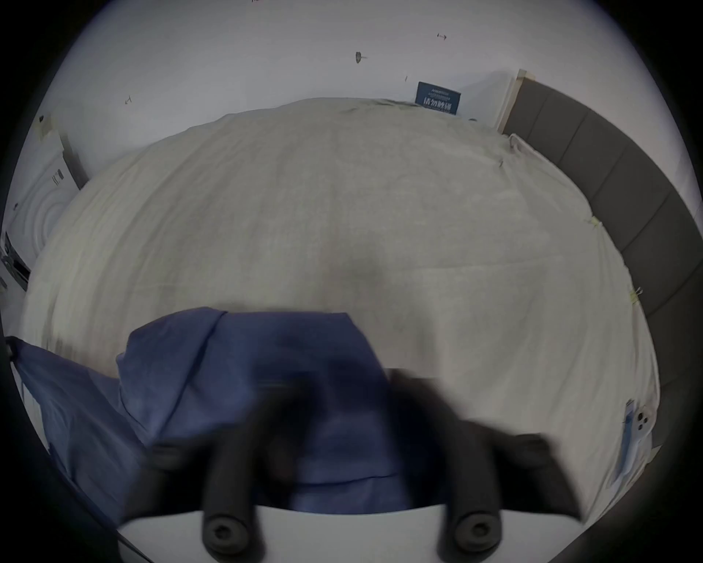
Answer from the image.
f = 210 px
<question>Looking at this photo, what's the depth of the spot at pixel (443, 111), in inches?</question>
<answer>approx. 22.8 in</answer>
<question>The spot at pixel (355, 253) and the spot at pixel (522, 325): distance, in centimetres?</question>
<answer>approx. 16.9 cm</answer>
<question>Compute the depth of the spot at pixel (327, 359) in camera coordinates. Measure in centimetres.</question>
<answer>approx. 11.9 cm</answer>
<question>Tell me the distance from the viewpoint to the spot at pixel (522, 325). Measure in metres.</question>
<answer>approx. 0.147 m</answer>
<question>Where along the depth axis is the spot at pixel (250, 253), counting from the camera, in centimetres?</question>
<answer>approx. 17.0 cm</answer>
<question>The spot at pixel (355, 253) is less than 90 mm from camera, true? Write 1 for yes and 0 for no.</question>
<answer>0</answer>
